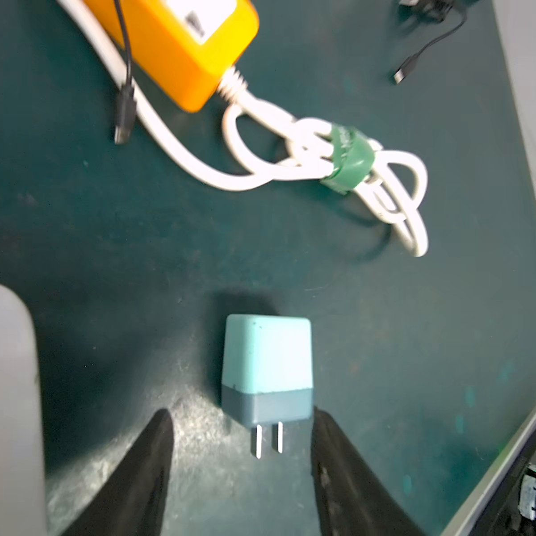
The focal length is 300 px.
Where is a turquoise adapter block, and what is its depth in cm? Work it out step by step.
Location: (268, 386)
Edges: (222, 385), (312, 385)
Size in pixels = 312 - 222 = 90 px
Physical size ≈ 4.4 cm
Distance from the camera = focal length * physical size / size in pixels = 300 * 4.4 / 90 = 14.7 cm
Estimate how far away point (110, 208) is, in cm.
13.3
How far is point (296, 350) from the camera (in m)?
0.14
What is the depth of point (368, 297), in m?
0.21
